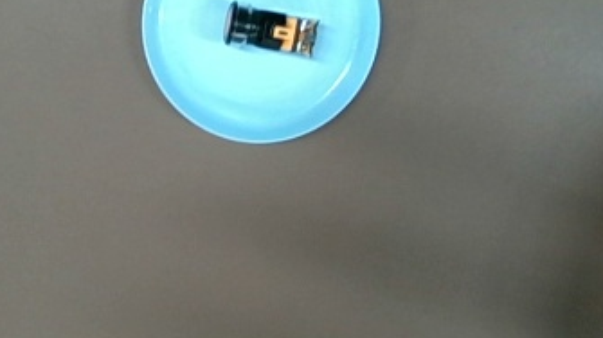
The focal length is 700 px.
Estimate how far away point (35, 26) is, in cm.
57.3
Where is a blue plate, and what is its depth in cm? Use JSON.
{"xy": [193, 72], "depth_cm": 56.9}
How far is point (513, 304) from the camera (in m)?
0.601
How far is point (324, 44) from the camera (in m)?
0.560
